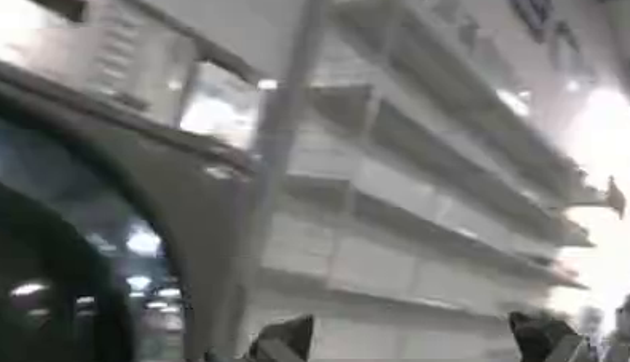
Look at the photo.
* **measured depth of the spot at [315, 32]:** 226 centimetres.
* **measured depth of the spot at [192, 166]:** 70 centimetres.
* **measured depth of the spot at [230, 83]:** 73 centimetres.
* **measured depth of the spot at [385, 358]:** 281 centimetres.
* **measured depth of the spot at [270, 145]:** 220 centimetres.
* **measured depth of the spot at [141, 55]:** 63 centimetres.
